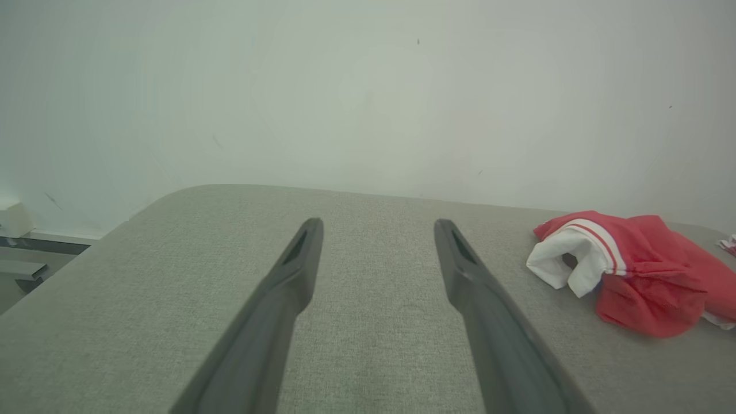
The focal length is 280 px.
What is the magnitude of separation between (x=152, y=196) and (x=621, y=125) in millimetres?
1080

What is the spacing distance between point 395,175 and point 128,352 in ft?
1.748

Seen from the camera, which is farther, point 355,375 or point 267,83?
point 267,83

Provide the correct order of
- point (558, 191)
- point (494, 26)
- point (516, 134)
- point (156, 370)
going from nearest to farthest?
point (156, 370), point (494, 26), point (516, 134), point (558, 191)

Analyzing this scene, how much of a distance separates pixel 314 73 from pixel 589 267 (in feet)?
1.747

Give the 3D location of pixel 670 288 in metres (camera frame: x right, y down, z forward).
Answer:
(0.252, 0.058, 0.212)

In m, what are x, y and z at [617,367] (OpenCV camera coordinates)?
(0.205, 0.122, 0.212)

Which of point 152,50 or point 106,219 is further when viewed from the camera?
point 106,219

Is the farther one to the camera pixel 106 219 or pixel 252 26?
pixel 106 219

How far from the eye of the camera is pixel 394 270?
28.4 centimetres

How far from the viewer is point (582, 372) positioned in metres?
0.208

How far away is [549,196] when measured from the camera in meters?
0.645

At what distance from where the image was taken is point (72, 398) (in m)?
0.165

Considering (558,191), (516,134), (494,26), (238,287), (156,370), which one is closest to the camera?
(156,370)

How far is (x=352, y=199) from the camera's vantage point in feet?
1.399

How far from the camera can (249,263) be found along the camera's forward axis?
11.05 inches

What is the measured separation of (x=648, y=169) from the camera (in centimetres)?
60.9

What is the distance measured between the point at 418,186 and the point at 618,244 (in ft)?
1.424

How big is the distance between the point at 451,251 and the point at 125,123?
76.1cm

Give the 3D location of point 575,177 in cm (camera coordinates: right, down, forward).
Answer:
(48.4, -9.6, 62.4)

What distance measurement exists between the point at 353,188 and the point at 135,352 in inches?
19.54

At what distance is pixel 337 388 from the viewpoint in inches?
7.30

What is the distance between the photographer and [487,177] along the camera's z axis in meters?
0.627
